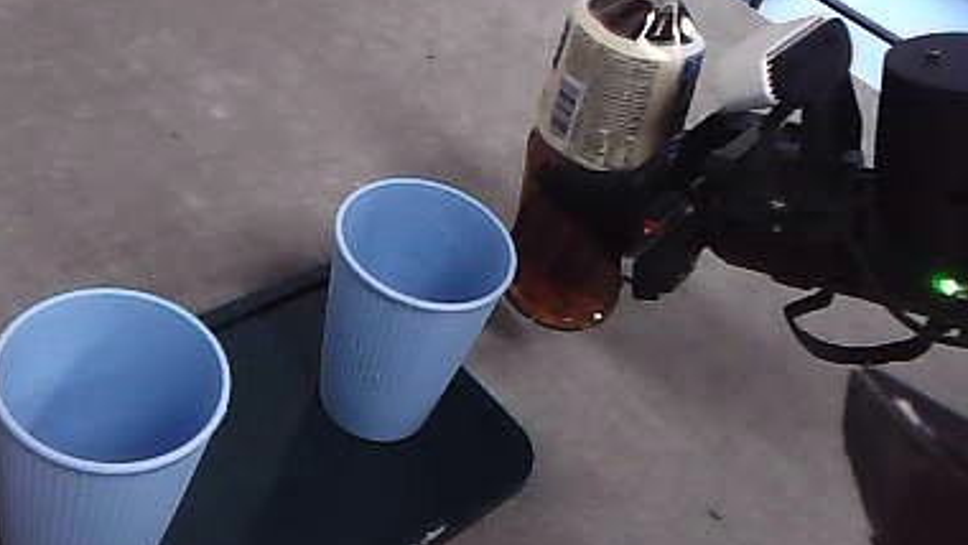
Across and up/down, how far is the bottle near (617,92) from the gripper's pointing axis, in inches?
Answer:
right by 3.5 in and down by 3.8 in
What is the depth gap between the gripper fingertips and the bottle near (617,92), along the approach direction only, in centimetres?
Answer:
39.0 cm
